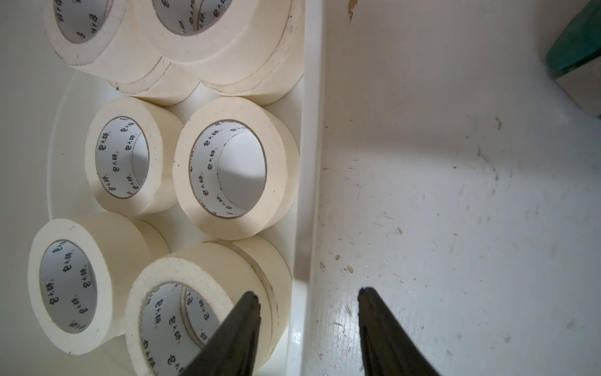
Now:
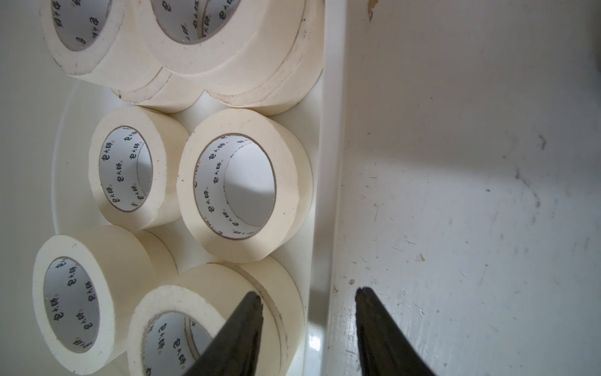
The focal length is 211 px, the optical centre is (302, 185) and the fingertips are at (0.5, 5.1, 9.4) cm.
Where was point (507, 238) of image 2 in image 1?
[472, 209]
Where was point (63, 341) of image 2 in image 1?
[58, 323]
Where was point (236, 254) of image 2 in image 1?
[229, 232]
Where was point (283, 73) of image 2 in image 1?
[272, 64]
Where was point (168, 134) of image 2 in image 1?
[164, 123]
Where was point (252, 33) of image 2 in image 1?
[244, 24]
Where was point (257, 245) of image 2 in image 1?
[249, 222]
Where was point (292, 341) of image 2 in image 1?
[282, 311]
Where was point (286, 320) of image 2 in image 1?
[276, 291]
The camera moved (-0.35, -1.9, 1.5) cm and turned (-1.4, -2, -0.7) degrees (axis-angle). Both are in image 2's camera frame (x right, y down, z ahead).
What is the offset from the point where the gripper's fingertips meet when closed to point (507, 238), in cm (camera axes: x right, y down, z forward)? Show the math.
Match in image 1: (472, 209)
Lens distortion: small
With the camera's turn undone = (472, 209) rotated by (1.4, 2, 0.7) degrees = (484, 207)
Parallax in y = 207 - 238 = -31 px
Pixels from centre = 207 - 185 = 22 px
Depth = (focal length * move down - pixels from centre * move ahead) / parallax = (211 * (-1.9) - 22 * 1.5) / (-31) = (-400.9 - 33) / (-31) = -433.9 / (-31) = 14.0 cm
Right of the camera ≈ 13.6 cm
Down from the camera ≈ 3.3 cm
Offset = (right, down, depth) - fingertips = (13.6, 3.3, 14.0) - (0.5, 5.1, 9.4) = (13.1, -1.8, 4.6) cm
Between the fingers? no
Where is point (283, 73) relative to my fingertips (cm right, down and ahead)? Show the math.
Match in image 1: (272, 64)
Lens distortion: small, but non-square pixels can throw off triangulation
Depth ≈ 14.6 cm
Right of the camera ≈ -1.3 cm
Down from the camera ≈ -7.2 cm
Offset = (right, down, depth) - fingertips = (-1.3, -7.2, 14.6) - (0.5, 5.1, 9.4) = (-1.8, -12.3, 5.2) cm
Between the fingers? no
